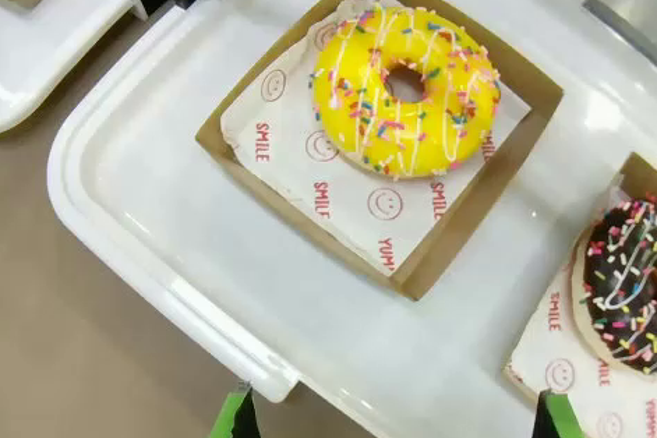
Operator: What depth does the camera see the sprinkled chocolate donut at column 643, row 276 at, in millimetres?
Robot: About 226 mm
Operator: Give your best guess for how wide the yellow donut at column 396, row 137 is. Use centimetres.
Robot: About 9.2 cm
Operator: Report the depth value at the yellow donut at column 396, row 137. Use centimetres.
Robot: About 23.2 cm
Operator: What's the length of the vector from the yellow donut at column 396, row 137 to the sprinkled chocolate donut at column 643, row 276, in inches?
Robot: About 5.5 in
